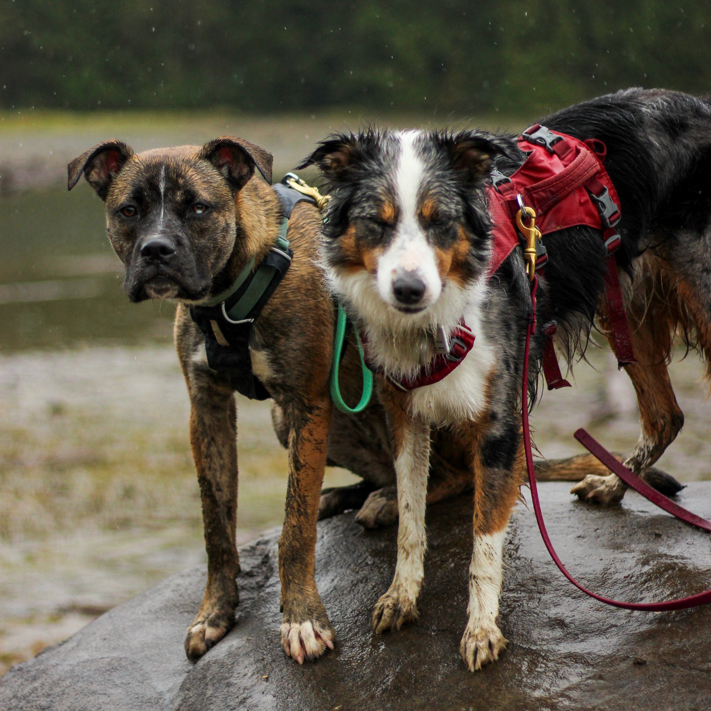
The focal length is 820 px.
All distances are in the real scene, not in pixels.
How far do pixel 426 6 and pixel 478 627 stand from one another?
49175mm

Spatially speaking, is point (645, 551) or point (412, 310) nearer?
point (412, 310)

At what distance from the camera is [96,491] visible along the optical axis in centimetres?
779

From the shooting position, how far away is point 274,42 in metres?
46.0

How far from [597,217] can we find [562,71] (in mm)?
38611

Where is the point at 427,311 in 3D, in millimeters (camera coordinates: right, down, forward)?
(265, -162, 3029)

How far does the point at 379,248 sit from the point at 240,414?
7.09 m

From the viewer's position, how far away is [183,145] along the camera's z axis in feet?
13.6

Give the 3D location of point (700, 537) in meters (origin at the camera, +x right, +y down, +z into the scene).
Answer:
(1.53, 0.81, 3.65)

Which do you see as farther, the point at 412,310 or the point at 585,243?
the point at 585,243

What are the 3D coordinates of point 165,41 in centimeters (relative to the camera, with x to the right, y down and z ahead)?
(-1136, -1877, 4916)

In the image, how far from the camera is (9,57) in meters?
43.8

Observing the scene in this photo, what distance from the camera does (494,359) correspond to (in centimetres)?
321

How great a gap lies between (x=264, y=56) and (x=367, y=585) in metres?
46.0

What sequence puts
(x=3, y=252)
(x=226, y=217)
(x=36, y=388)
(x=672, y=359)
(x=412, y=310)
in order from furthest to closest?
(x=3, y=252) > (x=36, y=388) > (x=672, y=359) > (x=226, y=217) > (x=412, y=310)

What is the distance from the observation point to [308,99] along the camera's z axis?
3941 cm

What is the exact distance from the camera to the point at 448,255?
9.61 feet

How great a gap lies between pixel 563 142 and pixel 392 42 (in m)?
44.4

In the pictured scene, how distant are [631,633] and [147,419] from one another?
7.30 meters

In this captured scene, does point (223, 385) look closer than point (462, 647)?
No

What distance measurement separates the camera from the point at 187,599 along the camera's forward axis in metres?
4.41

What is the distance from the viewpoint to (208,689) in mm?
3430

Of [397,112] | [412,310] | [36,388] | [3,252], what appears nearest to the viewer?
[412,310]
